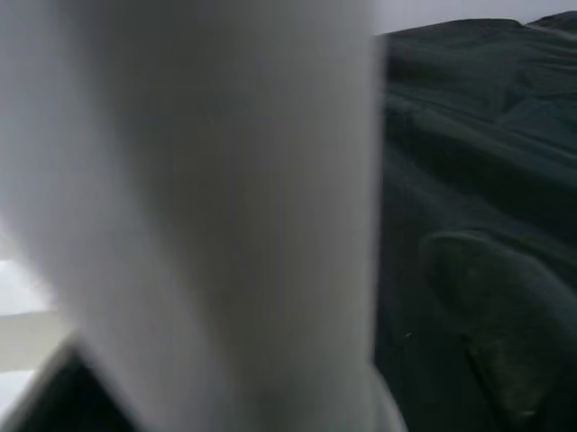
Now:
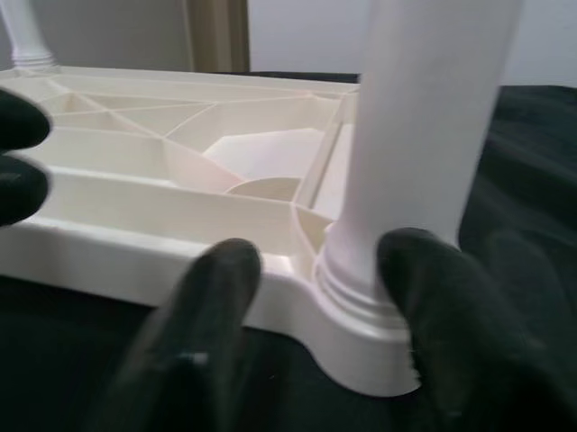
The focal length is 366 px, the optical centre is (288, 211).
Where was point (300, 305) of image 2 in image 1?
out of view
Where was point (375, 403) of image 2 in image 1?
out of view
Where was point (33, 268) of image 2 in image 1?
out of view
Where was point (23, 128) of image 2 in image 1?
out of view
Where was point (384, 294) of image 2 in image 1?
out of view
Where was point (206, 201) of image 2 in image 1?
out of view
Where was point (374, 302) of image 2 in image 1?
out of view
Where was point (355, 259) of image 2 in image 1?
out of view
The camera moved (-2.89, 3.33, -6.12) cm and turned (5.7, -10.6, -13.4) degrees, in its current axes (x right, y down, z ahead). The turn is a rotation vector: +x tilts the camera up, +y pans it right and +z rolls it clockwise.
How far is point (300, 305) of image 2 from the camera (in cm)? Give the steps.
Match in image 1: out of view, so can't triangulate
Depth by eye ≈ 12.5 cm
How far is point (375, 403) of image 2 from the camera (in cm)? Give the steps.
Match in image 1: out of view, so can't triangulate
Depth by eye ≈ 11.9 cm
